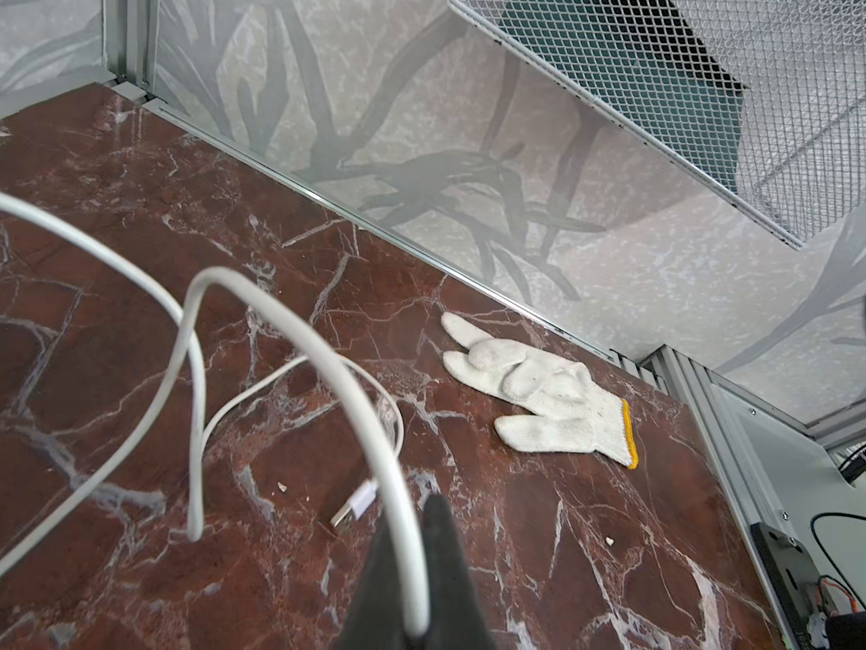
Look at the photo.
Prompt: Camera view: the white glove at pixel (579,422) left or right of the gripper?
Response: right

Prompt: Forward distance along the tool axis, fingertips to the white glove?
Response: 21.3 centimeters

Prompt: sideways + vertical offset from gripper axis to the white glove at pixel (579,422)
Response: right by 14.7 centimeters; down by 18.0 centimeters

